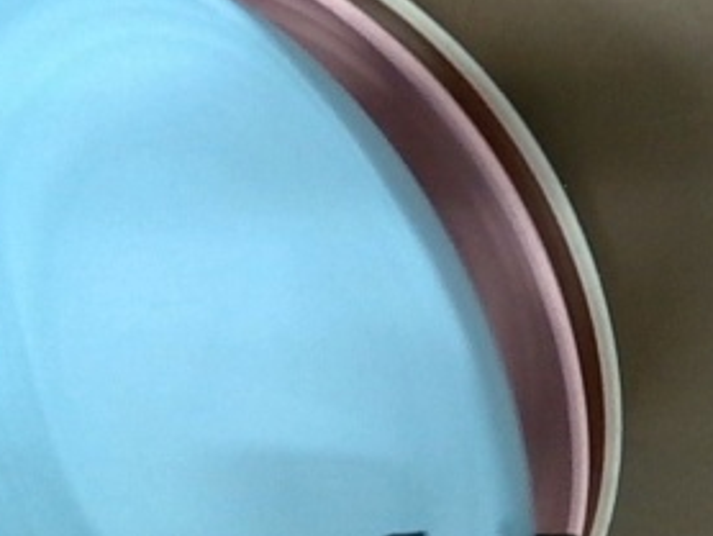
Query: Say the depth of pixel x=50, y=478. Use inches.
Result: 10.0 in
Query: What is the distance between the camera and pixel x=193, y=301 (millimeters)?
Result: 223 mm
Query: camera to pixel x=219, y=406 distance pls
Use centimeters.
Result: 22.8 cm
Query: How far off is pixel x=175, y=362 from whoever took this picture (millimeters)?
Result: 231 mm
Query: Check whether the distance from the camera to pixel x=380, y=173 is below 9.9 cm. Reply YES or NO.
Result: NO
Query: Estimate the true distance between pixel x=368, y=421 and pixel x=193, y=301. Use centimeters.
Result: 4.7 cm
